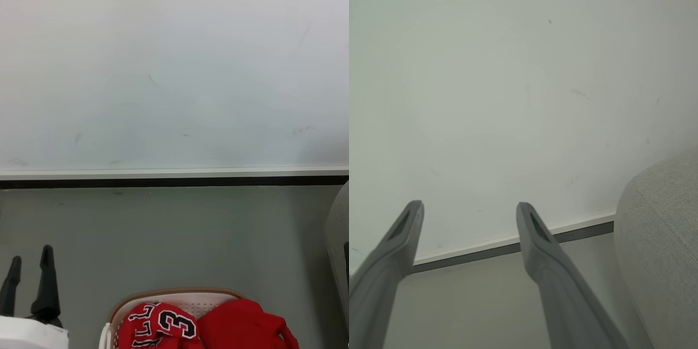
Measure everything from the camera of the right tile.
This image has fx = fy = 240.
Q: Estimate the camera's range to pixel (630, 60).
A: 54.5 cm.
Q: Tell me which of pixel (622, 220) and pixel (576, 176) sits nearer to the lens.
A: Pixel (622, 220).
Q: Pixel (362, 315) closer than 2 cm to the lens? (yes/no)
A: No.
